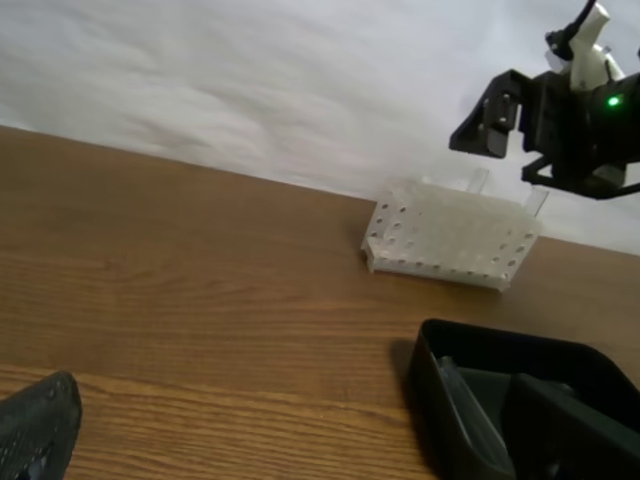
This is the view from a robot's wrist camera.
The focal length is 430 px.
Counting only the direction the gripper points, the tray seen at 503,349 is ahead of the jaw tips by 0.23 m.
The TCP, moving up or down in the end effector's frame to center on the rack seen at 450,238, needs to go 0.14 m down.
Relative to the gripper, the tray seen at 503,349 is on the right.
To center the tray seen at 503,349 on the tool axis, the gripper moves 0.18 m to the right and 0.18 m down.
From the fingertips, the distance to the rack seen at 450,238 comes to 0.43 m.
